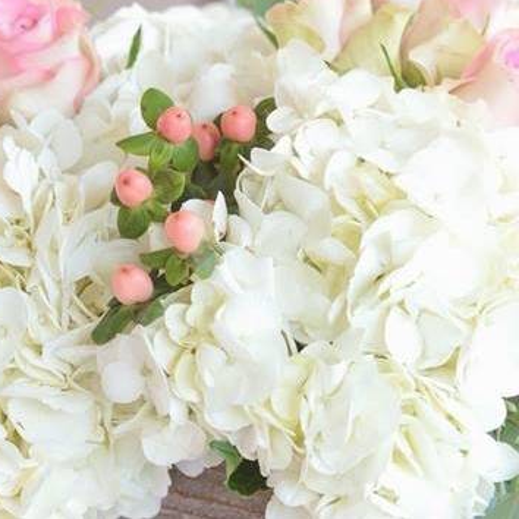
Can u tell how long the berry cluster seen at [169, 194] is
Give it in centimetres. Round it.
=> Approximately 8cm.
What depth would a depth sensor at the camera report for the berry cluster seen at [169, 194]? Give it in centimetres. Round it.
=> I'd estimate 79cm.
